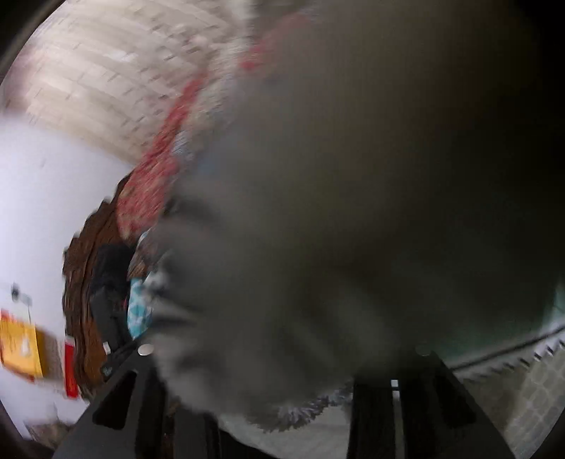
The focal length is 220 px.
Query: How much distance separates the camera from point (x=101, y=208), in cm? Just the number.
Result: 106.7
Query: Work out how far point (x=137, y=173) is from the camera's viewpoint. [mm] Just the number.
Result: 1048
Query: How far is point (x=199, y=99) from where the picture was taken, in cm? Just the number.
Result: 59.2
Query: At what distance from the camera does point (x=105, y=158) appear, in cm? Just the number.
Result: 120.6
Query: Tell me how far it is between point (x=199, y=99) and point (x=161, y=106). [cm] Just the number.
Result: 72.0
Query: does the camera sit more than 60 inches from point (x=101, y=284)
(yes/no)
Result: No.
